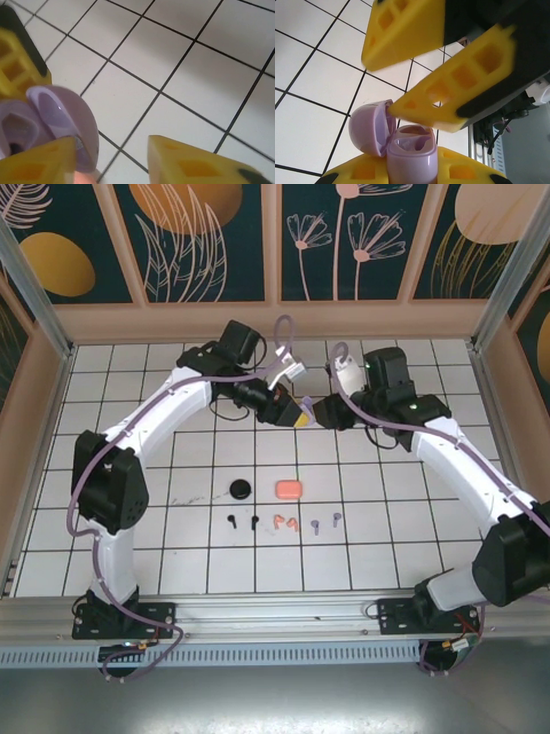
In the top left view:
how to center the jaws on the lid seen at <71, 125>? left or right, up or down, how much
0.016 meters left, 0.011 meters up
